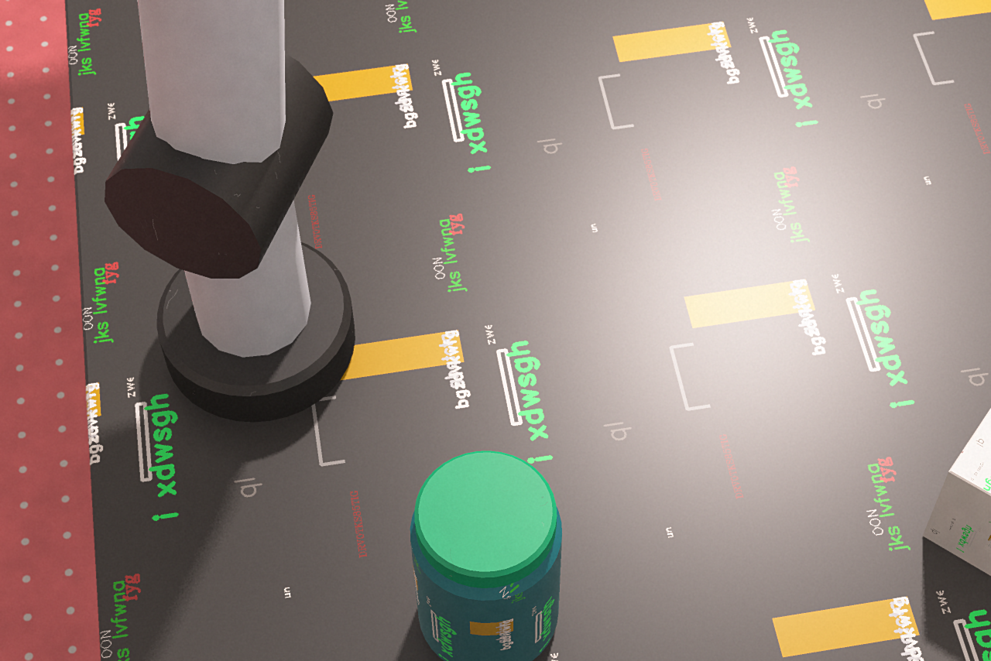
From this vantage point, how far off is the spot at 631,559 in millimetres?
952 mm

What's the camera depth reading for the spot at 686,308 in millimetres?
1038 mm

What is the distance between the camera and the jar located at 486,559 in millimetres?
828 mm

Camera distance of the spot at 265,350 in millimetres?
978 mm

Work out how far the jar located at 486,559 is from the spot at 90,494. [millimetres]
1240 mm

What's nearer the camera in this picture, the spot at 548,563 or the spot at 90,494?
The spot at 548,563

